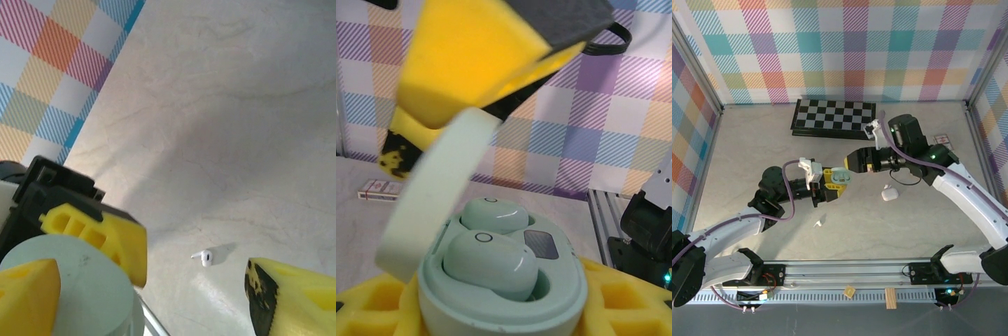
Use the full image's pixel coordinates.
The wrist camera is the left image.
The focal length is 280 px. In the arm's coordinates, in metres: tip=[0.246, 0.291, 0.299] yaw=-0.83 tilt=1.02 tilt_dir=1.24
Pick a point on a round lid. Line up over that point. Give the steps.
Round lid: at (67, 287)
Spot straight below the gripper: (313, 277)
Error right in the image ≈ -0.027 m
Error up in the image ≈ -0.004 m
Image right, in the arm's axes = (cos(yaw), sin(yaw)) = (cos(-0.83), sin(-0.83)) = (0.675, -0.738)
Image up, in the arm's axes = (-sin(yaw), cos(yaw)) = (0.738, 0.675)
Move = error right × image right + error up × image up = -0.027 × (0.675, -0.738) + (-0.004) × (0.738, 0.675) = (-0.021, 0.017) m
New position = tip + move = (0.246, 0.291) + (-0.021, 0.017) = (0.225, 0.308) m
Distance to move = √((-0.021)² + 0.017²) = 0.027 m
Lined up before moving (within 0.02 m)? 0.027 ≥ 0.02, so no
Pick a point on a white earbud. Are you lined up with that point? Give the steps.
White earbud: at (206, 258)
Spot straight below the gripper: (313, 277)
Error right in the image ≈ -0.126 m
Error up in the image ≈ 0.027 m
Image right, in the arm's axes = (cos(yaw), sin(yaw)) = (cos(-0.83), sin(-0.83)) = (0.675, -0.738)
Image up, in the arm's axes = (-sin(yaw), cos(yaw)) = (0.738, 0.675)
Move = error right × image right + error up × image up = -0.126 × (0.675, -0.738) + 0.027 × (0.738, 0.675) = (-0.065, 0.111) m
New position = tip + move = (0.246, 0.291) + (-0.065, 0.111) = (0.181, 0.402) m
Distance to move = √((-0.065)² + 0.111²) = 0.129 m
Lined up (within 0.02 m)? 0.129 ≥ 0.02, so no
